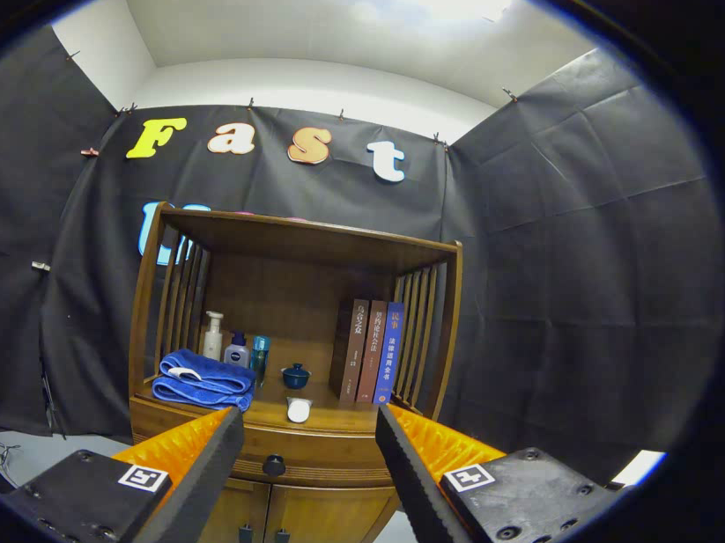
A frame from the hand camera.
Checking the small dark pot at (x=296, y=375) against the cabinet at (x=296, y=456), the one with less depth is the cabinet.
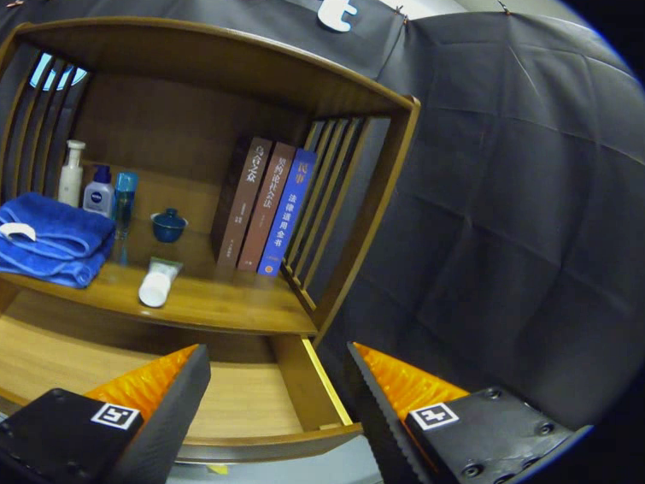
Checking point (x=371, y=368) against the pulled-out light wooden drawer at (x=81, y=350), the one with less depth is point (x=371, y=368).
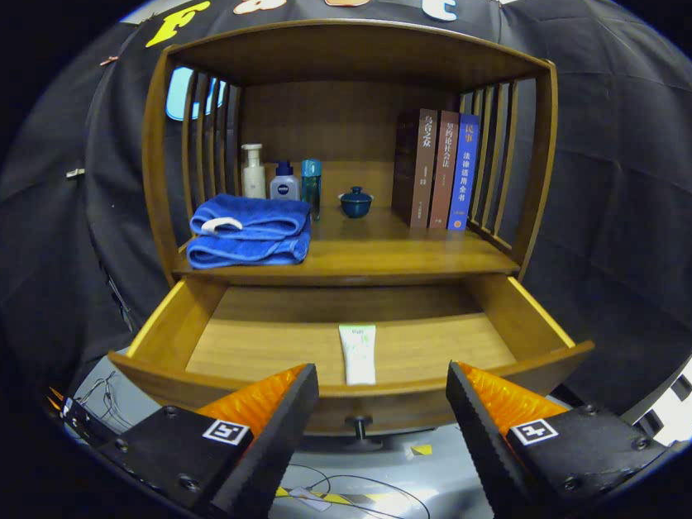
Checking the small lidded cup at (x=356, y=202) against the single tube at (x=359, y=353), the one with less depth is the single tube.
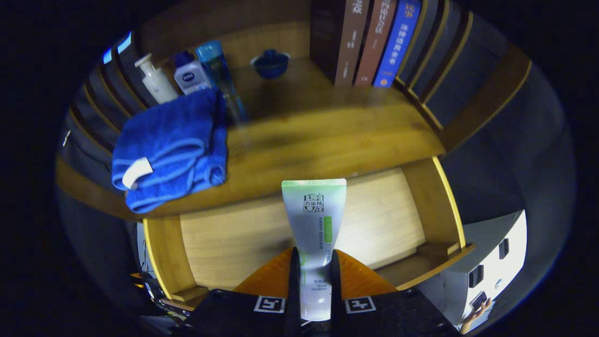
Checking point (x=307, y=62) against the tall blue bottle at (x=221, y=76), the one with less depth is the tall blue bottle at (x=221, y=76).
